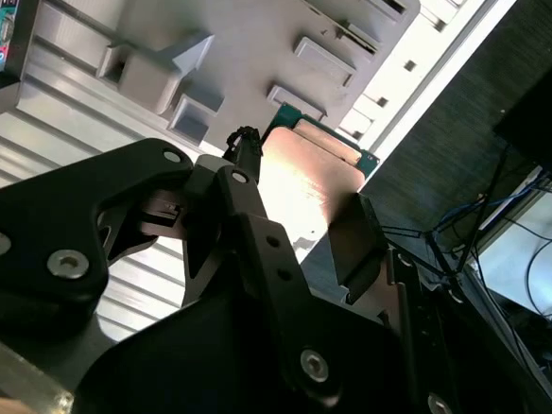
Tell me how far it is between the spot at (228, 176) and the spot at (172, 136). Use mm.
296 millimeters.
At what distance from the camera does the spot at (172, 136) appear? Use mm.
384 millimeters.
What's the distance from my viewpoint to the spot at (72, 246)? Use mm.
69 millimeters.
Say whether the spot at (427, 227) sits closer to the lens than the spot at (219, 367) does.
No.
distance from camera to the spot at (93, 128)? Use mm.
380 millimeters.
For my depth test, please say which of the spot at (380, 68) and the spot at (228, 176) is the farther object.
The spot at (380, 68).
